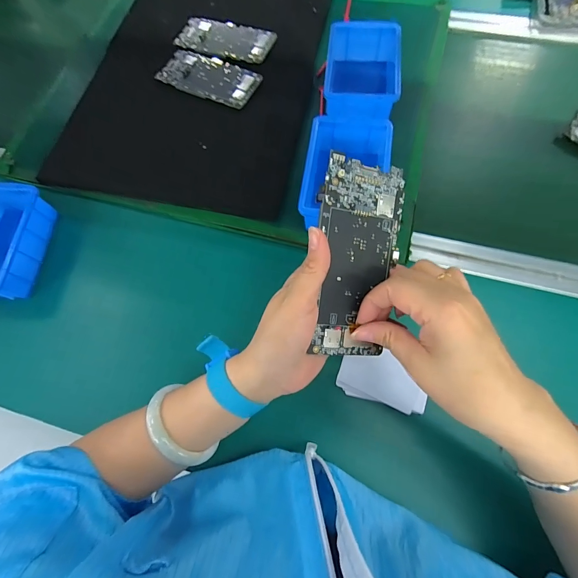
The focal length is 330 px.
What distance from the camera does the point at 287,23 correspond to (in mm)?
539

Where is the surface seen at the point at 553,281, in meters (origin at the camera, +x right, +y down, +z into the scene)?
(0.334, -0.010, 0.410)

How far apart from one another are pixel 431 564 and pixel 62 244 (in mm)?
543

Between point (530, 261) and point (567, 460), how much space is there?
0.30 m

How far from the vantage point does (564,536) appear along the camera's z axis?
244 millimetres

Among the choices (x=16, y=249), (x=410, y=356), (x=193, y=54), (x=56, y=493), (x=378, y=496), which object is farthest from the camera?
(x=193, y=54)

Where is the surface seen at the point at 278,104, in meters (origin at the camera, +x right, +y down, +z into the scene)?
(-0.016, -0.277, 0.487)

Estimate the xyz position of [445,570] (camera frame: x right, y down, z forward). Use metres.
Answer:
(0.113, 0.203, 0.235)

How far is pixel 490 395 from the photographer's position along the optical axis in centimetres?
19.6

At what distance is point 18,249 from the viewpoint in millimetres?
403

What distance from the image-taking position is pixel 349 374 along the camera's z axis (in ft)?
1.22

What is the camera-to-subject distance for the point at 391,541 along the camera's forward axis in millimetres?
252

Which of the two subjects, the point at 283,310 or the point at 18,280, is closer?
the point at 283,310

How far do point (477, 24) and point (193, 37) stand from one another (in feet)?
1.62

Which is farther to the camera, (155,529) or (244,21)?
(244,21)

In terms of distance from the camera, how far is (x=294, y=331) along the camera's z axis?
230 millimetres

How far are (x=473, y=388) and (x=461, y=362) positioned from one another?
1.7 cm

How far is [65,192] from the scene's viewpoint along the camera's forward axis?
446 mm

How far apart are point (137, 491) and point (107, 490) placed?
28 millimetres

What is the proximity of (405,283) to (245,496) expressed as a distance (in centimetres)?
22.9

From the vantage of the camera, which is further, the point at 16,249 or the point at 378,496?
the point at 16,249

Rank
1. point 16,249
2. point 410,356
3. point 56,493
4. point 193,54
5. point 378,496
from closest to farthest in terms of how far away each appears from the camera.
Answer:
1. point 410,356
2. point 56,493
3. point 378,496
4. point 16,249
5. point 193,54

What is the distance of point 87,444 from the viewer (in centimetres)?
28.1
